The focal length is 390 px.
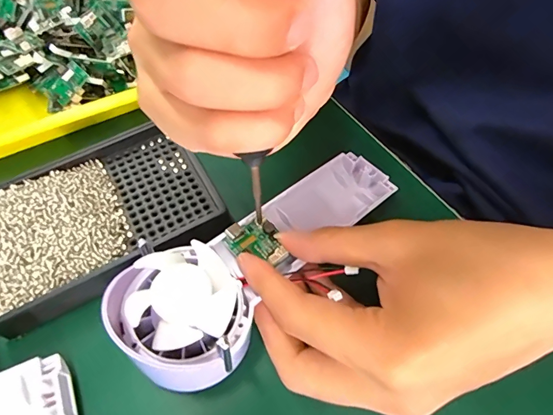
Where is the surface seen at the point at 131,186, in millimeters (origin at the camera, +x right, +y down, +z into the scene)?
(-92, -13, 245)

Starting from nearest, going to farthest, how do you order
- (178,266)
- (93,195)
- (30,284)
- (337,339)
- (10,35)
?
(337,339) → (178,266) → (30,284) → (93,195) → (10,35)

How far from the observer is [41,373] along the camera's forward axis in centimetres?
18.4

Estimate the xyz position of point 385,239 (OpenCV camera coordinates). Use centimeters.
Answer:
(4.8, 1.4, 17.0)

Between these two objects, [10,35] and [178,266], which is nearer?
[178,266]

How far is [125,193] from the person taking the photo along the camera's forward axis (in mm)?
242

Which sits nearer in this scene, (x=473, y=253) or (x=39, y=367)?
(x=473, y=253)

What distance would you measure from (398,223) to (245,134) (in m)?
0.085

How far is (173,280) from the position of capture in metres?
0.174

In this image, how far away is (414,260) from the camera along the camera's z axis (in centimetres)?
15.7

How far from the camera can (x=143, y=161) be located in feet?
0.837

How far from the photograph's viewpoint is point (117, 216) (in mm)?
232

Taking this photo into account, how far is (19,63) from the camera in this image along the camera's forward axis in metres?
0.284

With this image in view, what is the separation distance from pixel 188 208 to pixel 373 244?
0.387ft

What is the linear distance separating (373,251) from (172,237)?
111 mm

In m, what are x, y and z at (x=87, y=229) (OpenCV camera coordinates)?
(-0.110, 0.013, 0.224)

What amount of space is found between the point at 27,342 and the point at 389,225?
20.3 cm

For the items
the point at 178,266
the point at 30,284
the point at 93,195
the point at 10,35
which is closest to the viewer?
the point at 178,266

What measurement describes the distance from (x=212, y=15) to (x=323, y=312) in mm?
113

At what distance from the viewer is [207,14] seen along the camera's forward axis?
0.346 feet

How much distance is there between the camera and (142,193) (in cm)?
24.3

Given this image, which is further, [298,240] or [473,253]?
[298,240]

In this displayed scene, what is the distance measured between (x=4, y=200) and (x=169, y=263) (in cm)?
13.0
